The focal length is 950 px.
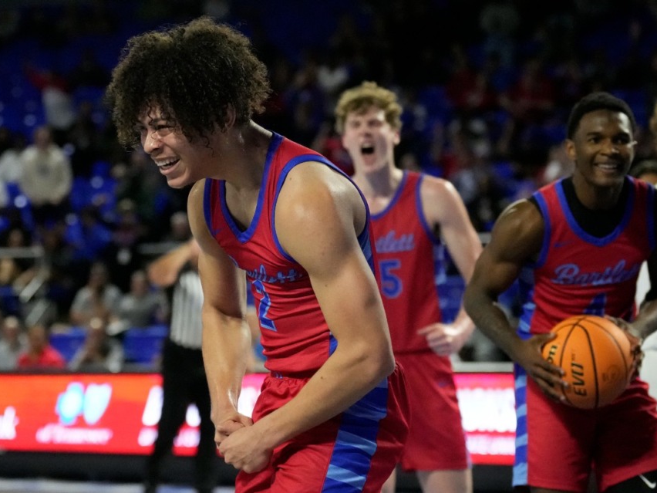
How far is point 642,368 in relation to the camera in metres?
4.22

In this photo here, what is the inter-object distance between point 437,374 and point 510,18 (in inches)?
359

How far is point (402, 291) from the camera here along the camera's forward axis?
4629mm

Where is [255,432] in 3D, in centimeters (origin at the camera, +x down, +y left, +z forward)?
(48, 19, 245)

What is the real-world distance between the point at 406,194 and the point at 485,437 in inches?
107

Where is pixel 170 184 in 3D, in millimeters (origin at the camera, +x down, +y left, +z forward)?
(-165, 417, 2521)

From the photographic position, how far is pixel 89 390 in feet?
26.2

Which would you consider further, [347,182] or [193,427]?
[193,427]

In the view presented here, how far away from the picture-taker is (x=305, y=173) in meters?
2.46

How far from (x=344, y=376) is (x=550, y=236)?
54.8 inches

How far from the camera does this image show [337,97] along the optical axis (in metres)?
12.5

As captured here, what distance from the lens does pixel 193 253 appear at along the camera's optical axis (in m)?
6.39

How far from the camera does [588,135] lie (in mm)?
3503

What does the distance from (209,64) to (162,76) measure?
12cm

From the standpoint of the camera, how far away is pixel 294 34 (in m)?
15.4

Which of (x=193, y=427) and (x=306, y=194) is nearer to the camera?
(x=306, y=194)

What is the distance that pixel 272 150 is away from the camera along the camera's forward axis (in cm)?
260

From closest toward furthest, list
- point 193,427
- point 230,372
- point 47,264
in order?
point 230,372
point 193,427
point 47,264

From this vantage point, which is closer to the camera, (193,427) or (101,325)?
(193,427)

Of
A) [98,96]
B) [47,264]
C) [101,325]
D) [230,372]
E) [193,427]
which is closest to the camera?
[230,372]

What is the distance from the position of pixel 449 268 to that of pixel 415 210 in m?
5.01

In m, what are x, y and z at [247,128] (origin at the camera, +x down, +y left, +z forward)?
(-0.32, 0.22, 2.61)

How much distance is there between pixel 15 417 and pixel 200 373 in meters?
2.77
